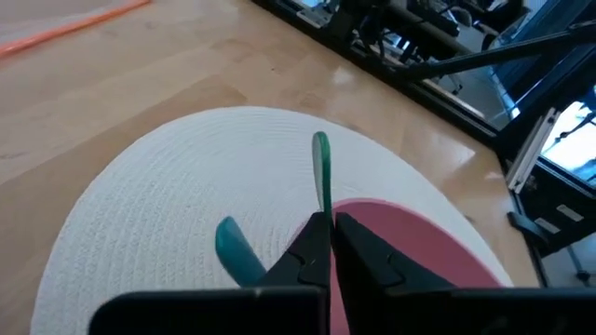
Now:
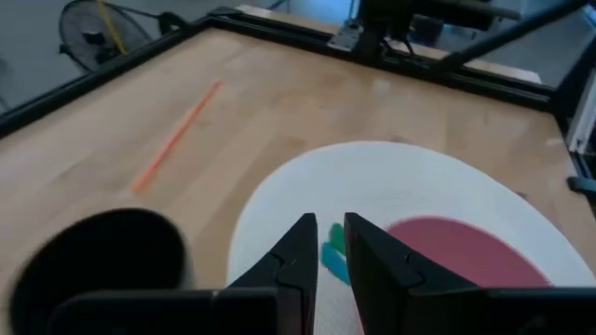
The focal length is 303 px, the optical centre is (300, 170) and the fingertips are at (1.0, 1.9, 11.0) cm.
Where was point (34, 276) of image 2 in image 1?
out of view
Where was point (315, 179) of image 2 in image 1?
[249, 138]
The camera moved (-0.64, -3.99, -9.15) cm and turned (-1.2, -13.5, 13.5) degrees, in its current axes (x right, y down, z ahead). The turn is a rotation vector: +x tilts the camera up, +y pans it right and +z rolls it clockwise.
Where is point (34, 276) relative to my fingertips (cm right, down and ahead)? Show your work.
Same point in image 1: out of view, so can't triangulate
Depth by eye ≈ 14.9 cm
Right of the camera = (x − centre x) × depth / focal length = (34 − 300) × 14.9 / 303 = -13.1 cm
Down from the camera = (y − centre y) × depth / focal length = (276 − 170) × 14.9 / 303 = 5.2 cm
From the fingertips = (right, down, depth) − fingertips = (-13.1, 5.2, 14.9) − (1.0, 1.9, 11.0) = (-14.1, 3.3, 3.9) cm
Between the fingers? no
